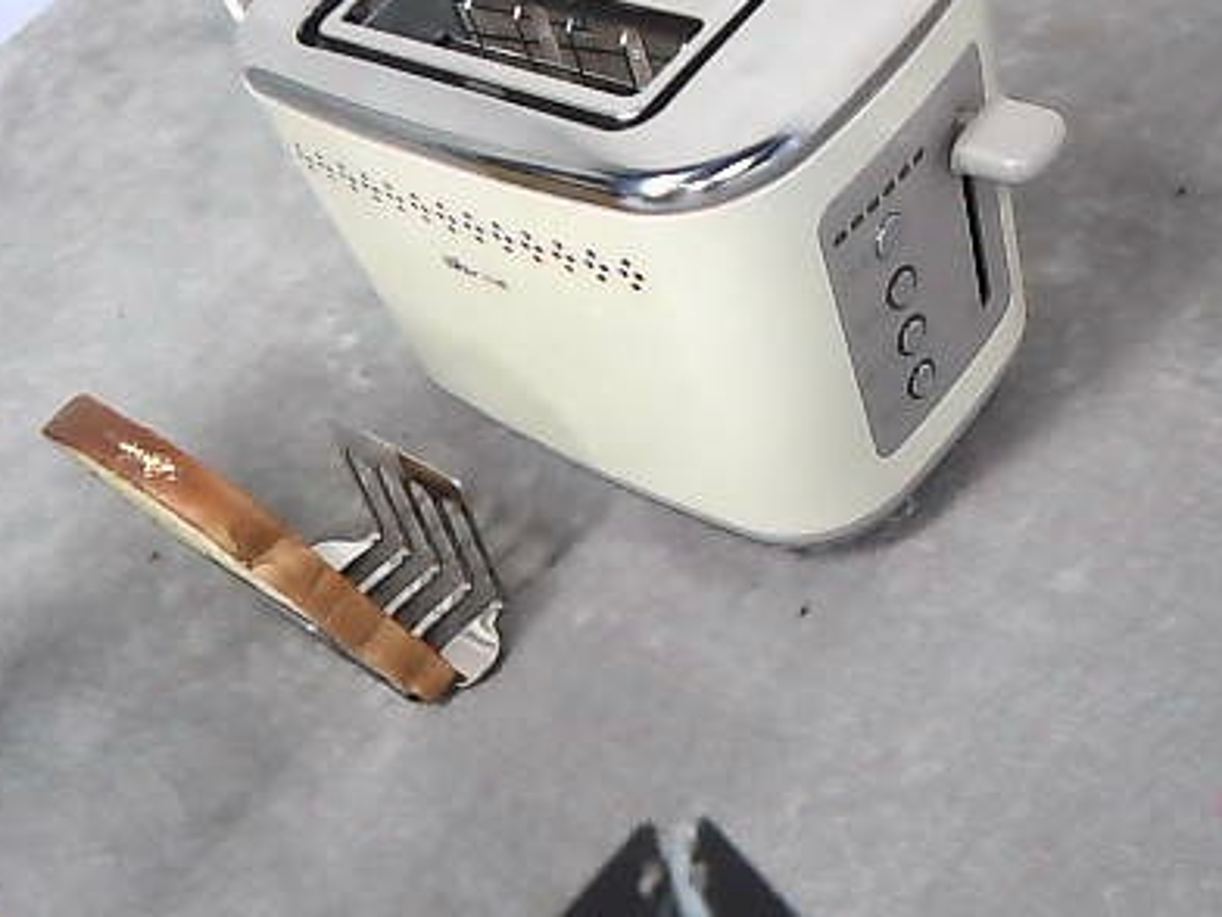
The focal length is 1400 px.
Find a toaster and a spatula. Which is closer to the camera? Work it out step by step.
Toaster: pixel (653, 251), depth ≈ 39.3 cm
Spatula: pixel (419, 578), depth ≈ 55.8 cm
Depths: 39.3 < 55.8
Answer: toaster
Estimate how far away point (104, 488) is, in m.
0.65
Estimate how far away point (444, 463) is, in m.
0.60
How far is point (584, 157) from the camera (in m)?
0.39
